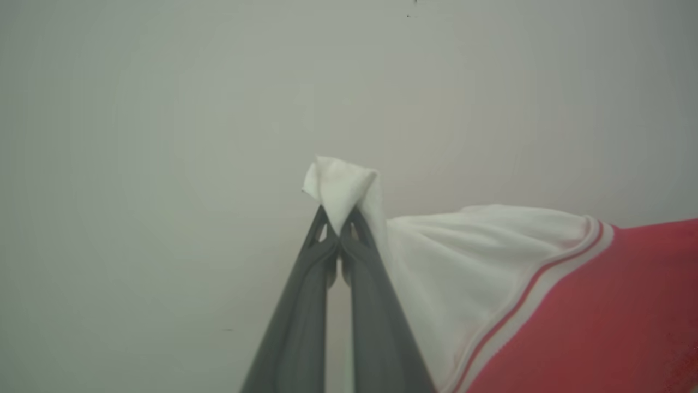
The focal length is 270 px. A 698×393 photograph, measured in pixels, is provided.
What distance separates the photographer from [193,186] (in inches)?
13.02

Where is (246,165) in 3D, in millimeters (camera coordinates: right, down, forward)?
(-129, -25, 339)

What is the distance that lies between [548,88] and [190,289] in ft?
1.875

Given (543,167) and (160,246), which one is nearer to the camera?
(160,246)

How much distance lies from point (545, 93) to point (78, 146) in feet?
2.005

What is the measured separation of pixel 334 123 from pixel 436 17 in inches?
8.02

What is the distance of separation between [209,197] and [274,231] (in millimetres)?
92

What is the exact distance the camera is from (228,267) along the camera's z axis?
354 millimetres

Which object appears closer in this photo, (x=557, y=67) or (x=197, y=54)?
(x=197, y=54)

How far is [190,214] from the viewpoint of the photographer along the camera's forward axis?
1.096 feet

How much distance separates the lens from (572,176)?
0.420 m

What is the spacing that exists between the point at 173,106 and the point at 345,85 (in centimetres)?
21.1

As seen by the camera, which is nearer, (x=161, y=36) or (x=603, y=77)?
(x=161, y=36)

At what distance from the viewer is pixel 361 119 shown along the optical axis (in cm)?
35.7

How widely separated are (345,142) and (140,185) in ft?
0.839

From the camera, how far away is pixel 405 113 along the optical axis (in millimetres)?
368

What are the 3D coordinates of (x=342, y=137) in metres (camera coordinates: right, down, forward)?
(-0.007, -0.063, 0.351)

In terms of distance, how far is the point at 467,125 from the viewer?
38.3 centimetres

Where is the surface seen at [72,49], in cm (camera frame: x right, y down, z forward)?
(-32.1, -15.7, 29.3)

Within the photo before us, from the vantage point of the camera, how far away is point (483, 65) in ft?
1.213

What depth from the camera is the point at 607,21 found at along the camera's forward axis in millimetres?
361
